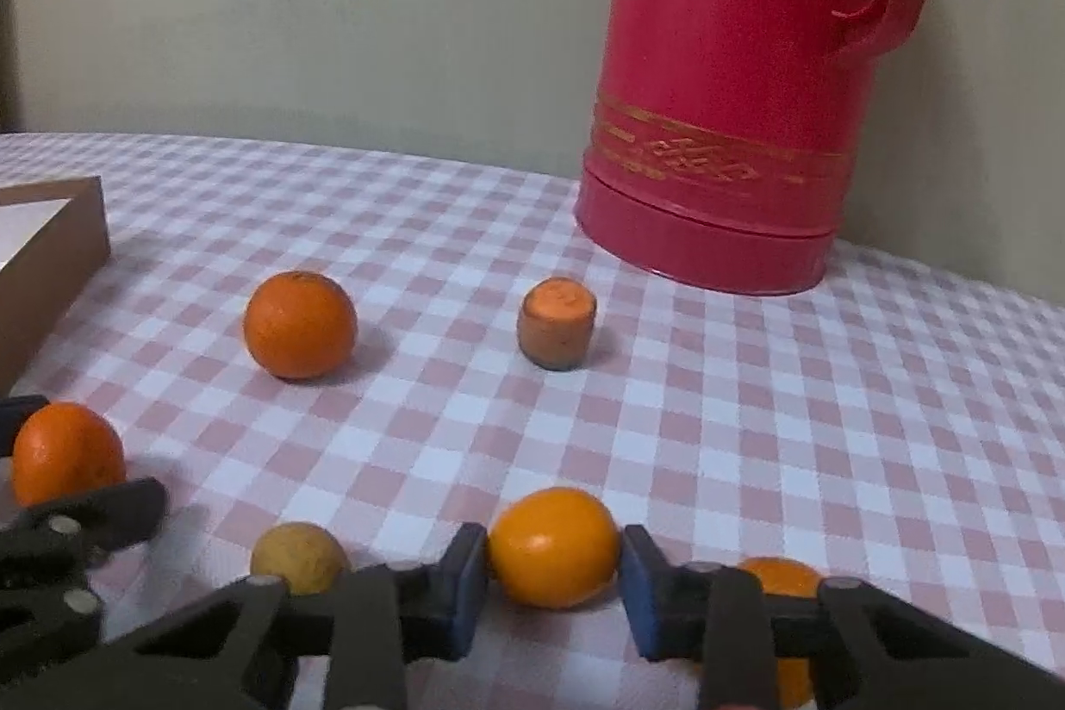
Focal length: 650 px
the small yellow-orange fruit width (real) - 3 centimetres.
